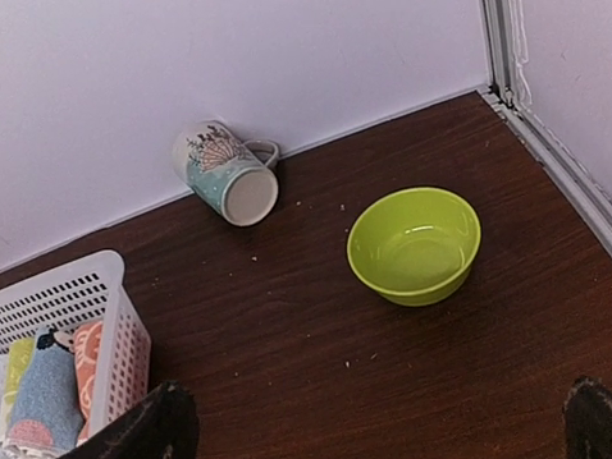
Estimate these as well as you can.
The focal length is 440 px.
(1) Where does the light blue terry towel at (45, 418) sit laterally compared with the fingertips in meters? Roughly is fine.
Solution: 0.29m to the left
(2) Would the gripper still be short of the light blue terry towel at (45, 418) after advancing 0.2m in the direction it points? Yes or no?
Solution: no
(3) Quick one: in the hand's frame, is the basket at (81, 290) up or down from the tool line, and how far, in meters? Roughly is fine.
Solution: 0.17m down
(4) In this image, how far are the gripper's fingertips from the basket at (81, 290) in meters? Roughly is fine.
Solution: 0.42m
